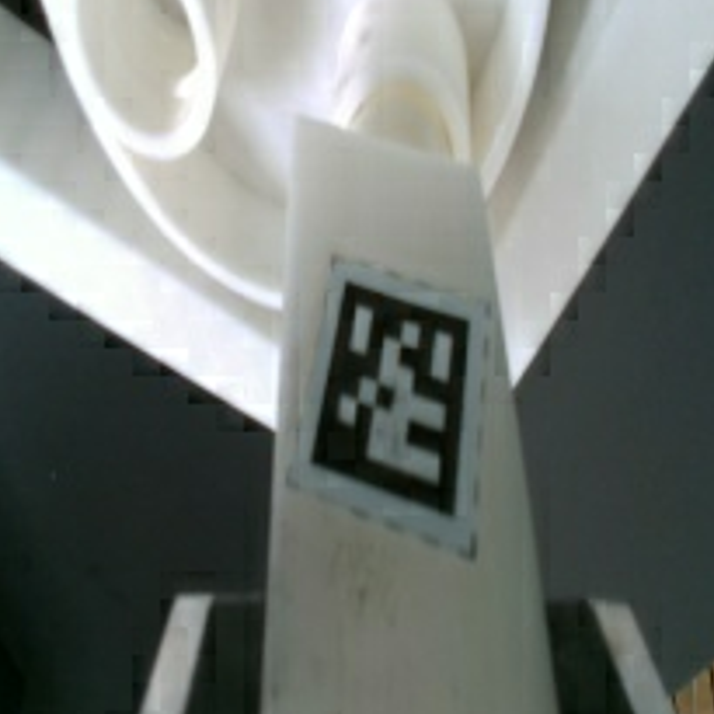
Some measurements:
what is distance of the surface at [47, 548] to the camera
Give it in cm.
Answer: About 25.6cm from the camera.
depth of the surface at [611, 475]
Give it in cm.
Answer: 20.2cm.
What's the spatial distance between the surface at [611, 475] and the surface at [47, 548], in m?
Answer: Close to 0.243m.
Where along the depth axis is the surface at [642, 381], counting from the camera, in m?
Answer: Around 0.181m.
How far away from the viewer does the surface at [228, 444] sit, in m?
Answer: The camera is 0.213m from the surface at [228, 444].
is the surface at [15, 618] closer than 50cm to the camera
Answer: yes
